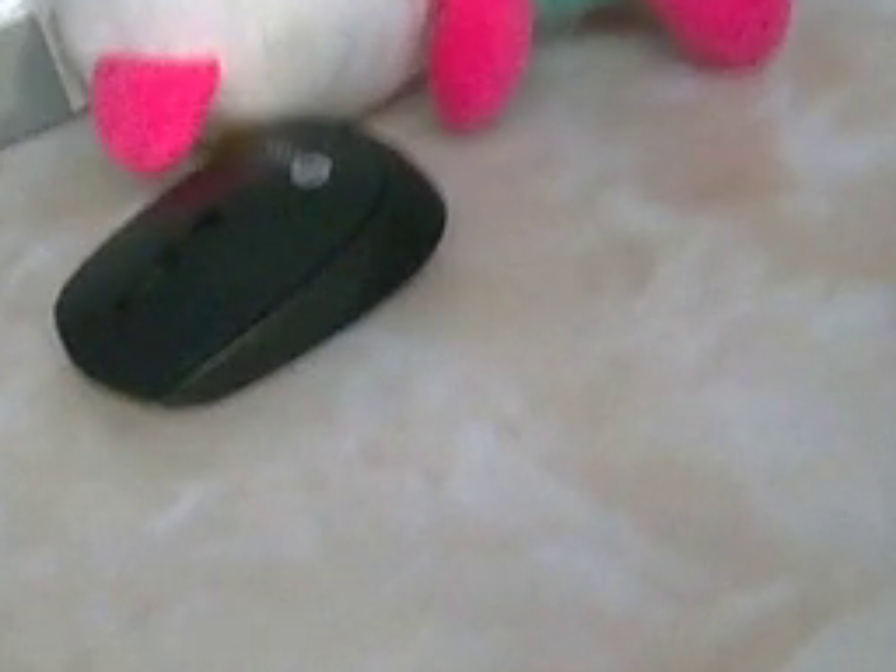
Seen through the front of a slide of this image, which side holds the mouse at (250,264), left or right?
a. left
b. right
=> a
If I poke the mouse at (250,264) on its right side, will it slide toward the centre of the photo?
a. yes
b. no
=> b
